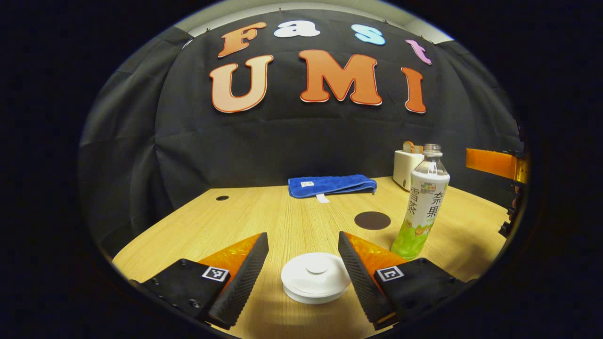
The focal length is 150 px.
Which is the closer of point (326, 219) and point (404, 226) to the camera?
point (404, 226)

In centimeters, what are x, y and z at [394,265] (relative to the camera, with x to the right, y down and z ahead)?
(6.4, 7.2, 6.9)

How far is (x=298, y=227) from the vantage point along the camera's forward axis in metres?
0.354

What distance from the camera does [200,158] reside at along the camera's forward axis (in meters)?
0.603

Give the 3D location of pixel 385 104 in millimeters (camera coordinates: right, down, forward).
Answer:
(373, -346, 526)

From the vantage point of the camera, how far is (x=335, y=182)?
0.592m

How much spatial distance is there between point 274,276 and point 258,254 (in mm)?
141

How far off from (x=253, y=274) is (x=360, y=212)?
0.376 metres

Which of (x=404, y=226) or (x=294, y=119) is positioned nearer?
(x=404, y=226)

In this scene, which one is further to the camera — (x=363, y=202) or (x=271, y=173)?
(x=271, y=173)

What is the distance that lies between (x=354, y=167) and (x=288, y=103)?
1.401 ft

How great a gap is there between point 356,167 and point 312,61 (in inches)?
23.00

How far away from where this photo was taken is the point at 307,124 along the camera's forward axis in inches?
23.09

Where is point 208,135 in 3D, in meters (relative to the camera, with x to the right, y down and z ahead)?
(-0.416, -0.192, 0.574)

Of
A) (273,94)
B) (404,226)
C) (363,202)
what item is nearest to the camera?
(404,226)

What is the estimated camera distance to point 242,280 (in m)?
0.066

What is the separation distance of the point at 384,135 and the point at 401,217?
43.1 centimetres

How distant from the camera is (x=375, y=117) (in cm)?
55.5

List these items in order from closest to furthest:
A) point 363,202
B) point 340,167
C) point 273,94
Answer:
1. point 363,202
2. point 273,94
3. point 340,167

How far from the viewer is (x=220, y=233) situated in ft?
1.023

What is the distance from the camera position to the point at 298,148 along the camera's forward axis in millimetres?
625

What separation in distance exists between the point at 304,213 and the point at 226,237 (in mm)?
232

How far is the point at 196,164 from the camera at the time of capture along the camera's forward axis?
60.7cm
